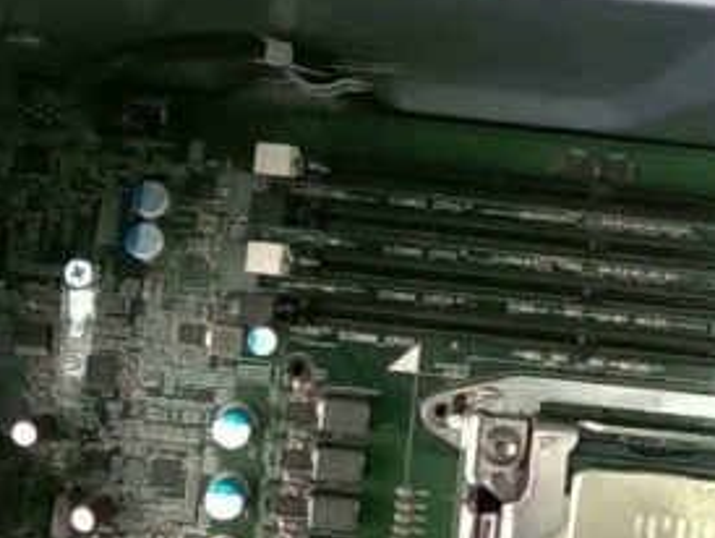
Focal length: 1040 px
Q1. What distance separates the spot at (531, 150) from the camera? Roughly is fine. Tell me briefly.
A1. Looks like 226 mm.

Q2. Work out how far the spot at (619, 165) is from the camera's viewpoint. Roughly is fine. Tell me briefly.
A2. About 226 mm.

Q3. Give me the depth of the spot at (557, 108). Roughly is fine. Tell me briefly.
A3. Looks like 201 mm.

Q4. Which is the far one, the spot at (429, 353) or the spot at (225, 24)? Tell me briefly.
A4. Probably the spot at (429, 353).

Q5. Depth to the spot at (92, 178), please. Roughly is fine. Tell me briefly.
A5. 226 mm or so.

Q6. How far away does the spot at (444, 158) sit from the point where this was shot? Roughly is fine. Tell me briefly.
A6. Close to 226 mm.

